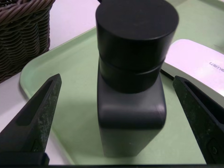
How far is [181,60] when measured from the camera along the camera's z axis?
7.49 inches

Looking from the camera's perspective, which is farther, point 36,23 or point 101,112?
point 36,23

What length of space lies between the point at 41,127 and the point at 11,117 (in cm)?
12.5

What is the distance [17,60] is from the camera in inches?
7.60

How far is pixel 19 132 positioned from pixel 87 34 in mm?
209

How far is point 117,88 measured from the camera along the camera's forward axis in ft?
0.242

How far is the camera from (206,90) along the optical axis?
0.560ft

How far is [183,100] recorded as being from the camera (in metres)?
0.112

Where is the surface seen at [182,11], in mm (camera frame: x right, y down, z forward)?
(140, -146, 304)

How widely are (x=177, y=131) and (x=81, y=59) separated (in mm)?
159

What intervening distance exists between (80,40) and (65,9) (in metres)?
0.118

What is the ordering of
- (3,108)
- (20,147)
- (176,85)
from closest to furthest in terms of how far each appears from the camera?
(20,147), (176,85), (3,108)

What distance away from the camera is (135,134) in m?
0.079

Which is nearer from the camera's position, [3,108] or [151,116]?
[151,116]

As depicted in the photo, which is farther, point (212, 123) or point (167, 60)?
point (167, 60)

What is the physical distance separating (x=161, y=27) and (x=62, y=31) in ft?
0.827

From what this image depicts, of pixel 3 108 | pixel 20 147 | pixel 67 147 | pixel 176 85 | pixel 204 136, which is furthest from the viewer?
pixel 3 108

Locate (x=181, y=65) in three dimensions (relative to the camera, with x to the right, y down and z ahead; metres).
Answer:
(0.084, -0.023, 0.185)

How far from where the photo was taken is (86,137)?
16.2 cm

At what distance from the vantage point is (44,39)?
199 mm

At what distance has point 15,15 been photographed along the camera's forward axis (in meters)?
0.130

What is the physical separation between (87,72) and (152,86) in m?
0.147

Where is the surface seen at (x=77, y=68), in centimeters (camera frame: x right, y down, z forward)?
(-5.1, -2.2, 21.6)
